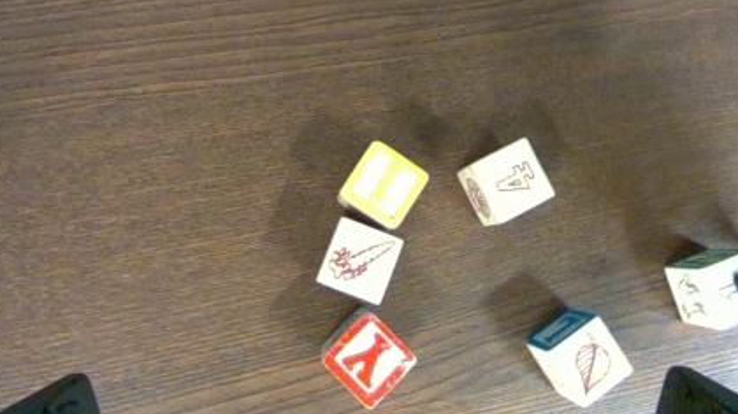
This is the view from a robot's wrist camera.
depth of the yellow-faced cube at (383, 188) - 9.9in
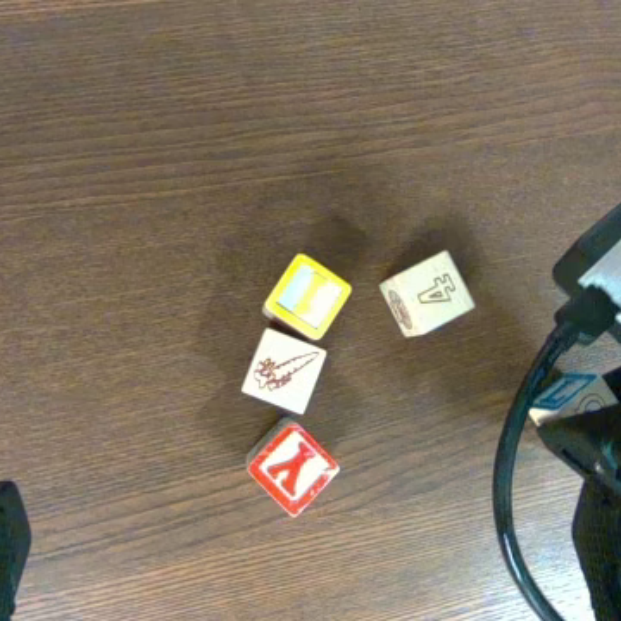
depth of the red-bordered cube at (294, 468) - 9.6in
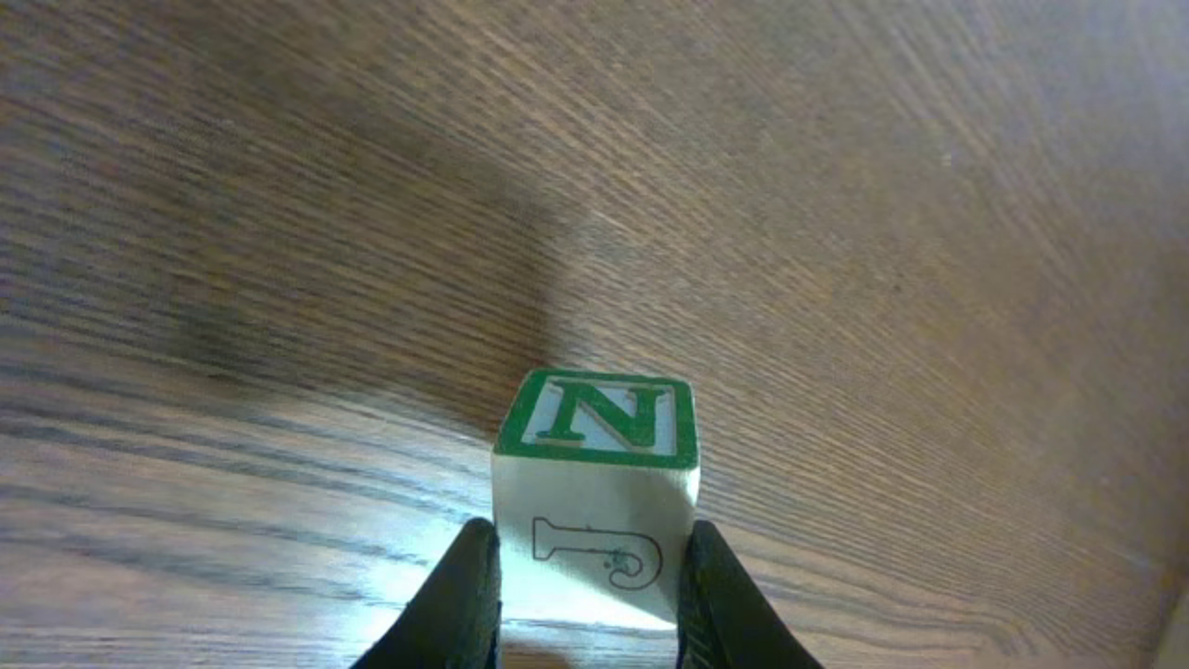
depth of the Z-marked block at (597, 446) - 3.5in
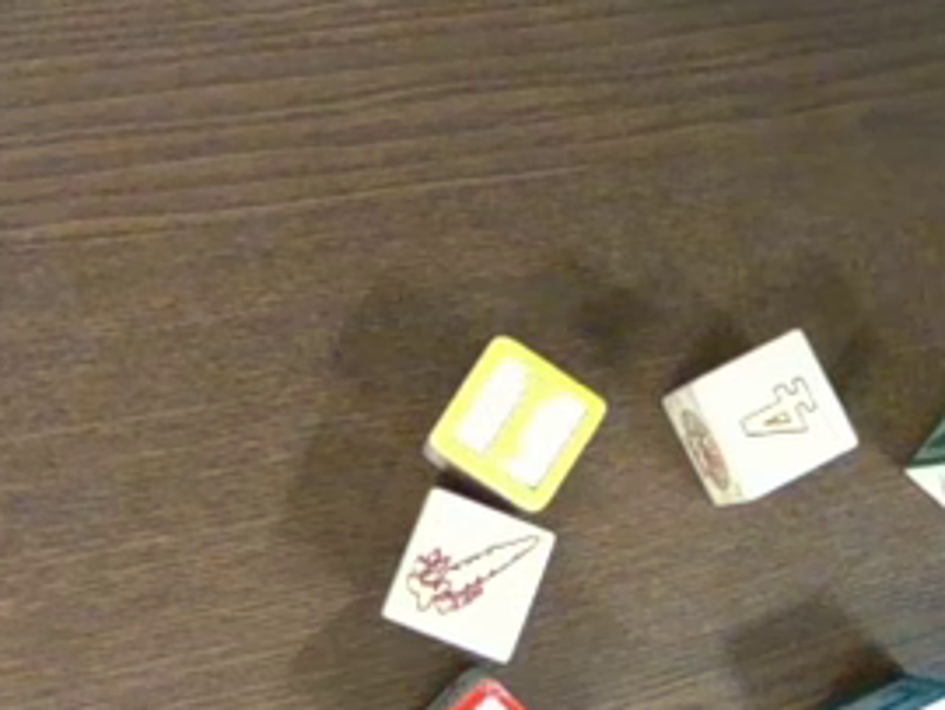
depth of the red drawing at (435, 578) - 9.7in
